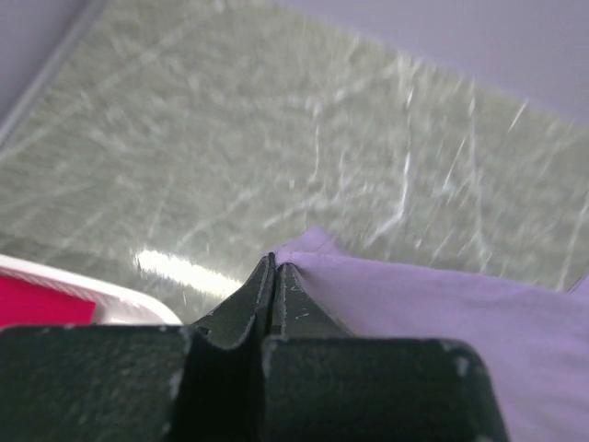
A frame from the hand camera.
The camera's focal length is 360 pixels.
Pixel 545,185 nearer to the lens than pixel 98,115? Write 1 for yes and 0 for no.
0
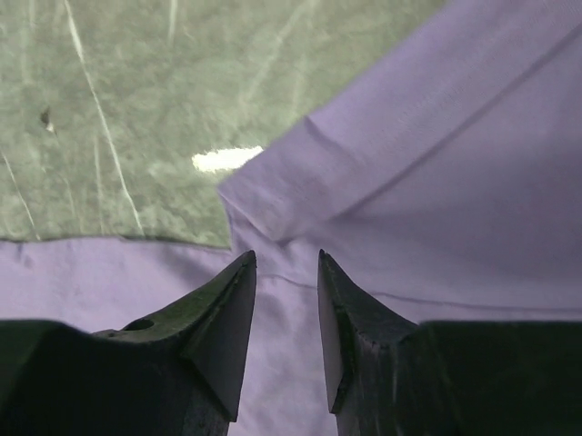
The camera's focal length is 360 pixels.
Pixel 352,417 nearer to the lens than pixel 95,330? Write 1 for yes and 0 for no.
1
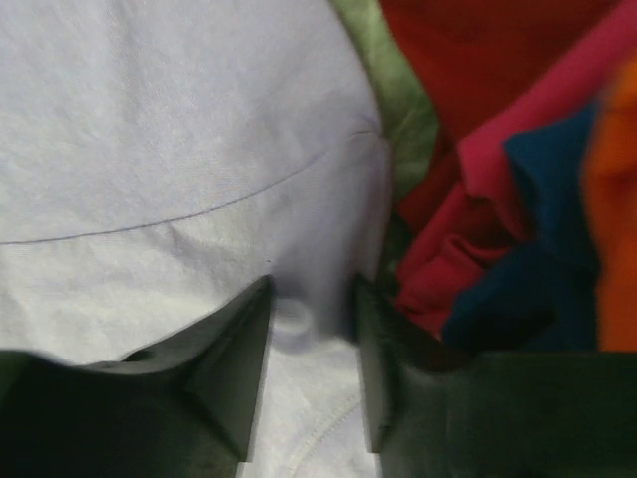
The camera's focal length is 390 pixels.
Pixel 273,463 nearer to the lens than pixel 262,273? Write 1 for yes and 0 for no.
0
